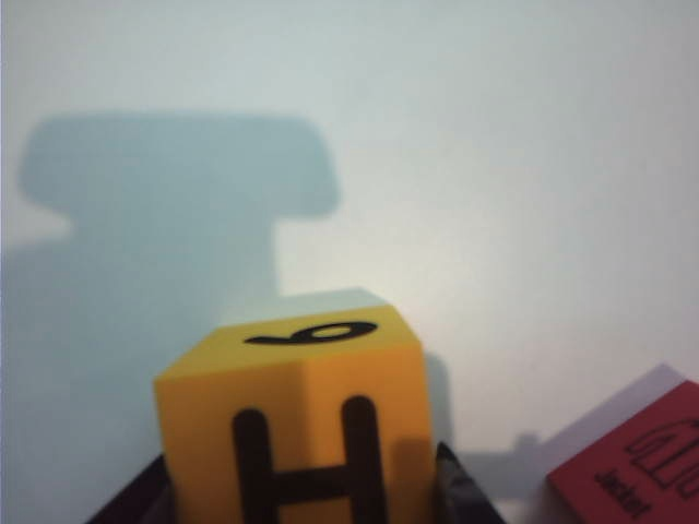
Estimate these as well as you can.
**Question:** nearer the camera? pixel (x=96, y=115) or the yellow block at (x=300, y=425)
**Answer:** Of pixel (x=96, y=115) and the yellow block at (x=300, y=425), the camera is closer to the yellow block at (x=300, y=425).

